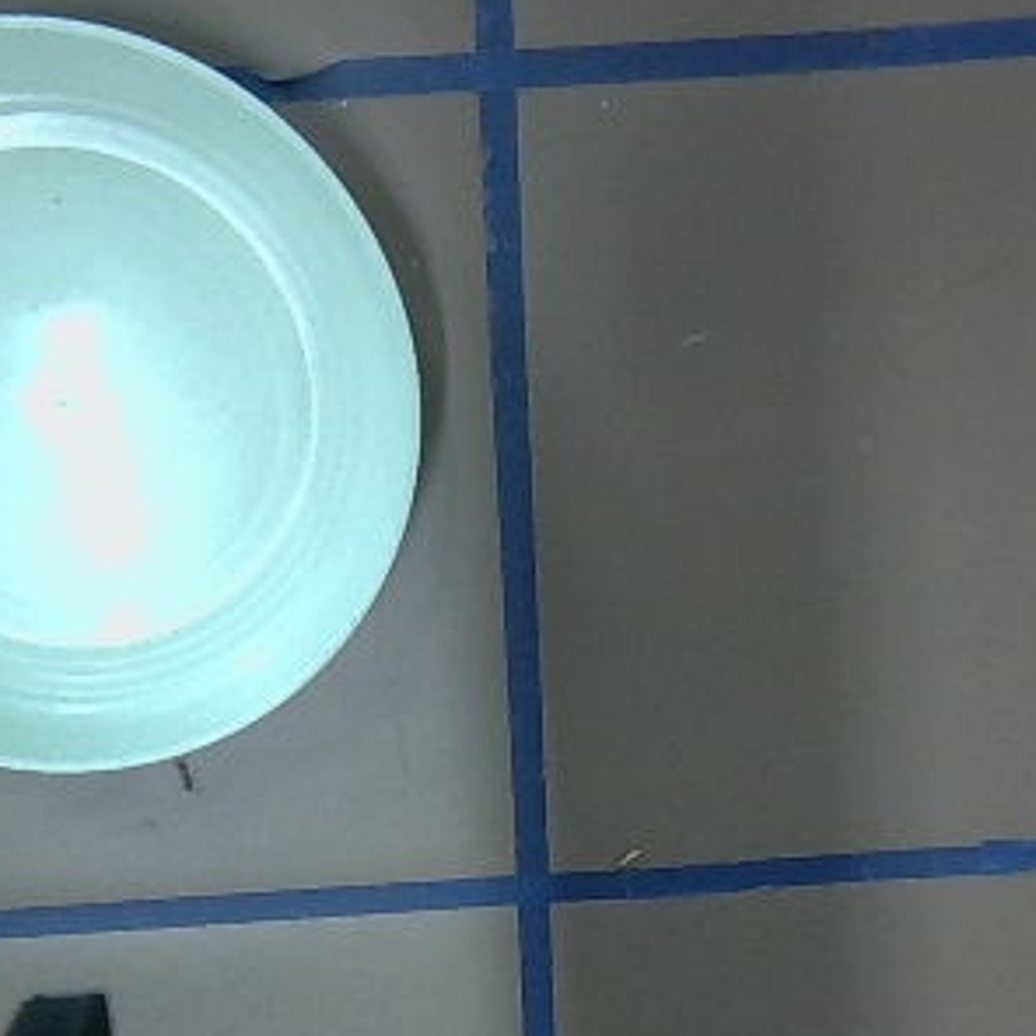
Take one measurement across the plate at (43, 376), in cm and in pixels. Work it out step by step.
Actual span ≈ 19.6 cm
Opposite edges: (38, 19), (38, 768)
Span in pixels = 768 − 19 = 749 px
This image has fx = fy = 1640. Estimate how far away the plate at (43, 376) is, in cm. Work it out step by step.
Depth = focal length × actual span / span in pixels = 1640 × 19.6 / 749 = 42.9 cm
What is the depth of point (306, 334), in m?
0.438
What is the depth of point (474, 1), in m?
0.425
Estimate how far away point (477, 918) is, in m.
0.500
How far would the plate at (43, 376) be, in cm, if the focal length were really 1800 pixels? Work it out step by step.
Depth = focal length × actual span / span in pixels = 1800 × 19.6 / 749 = 47.1 cm
